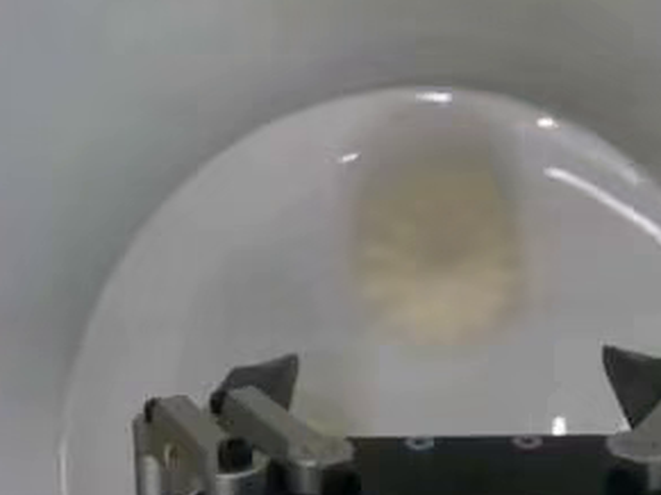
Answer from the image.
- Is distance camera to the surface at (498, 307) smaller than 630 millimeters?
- Yes.
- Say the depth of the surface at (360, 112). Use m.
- 0.333 meters.
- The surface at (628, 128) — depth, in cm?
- 36.0 centimeters.
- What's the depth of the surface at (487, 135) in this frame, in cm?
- 34.0 centimeters.
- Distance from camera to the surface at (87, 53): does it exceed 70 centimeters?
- No.
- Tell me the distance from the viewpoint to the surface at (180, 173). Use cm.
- 36.0 centimeters.
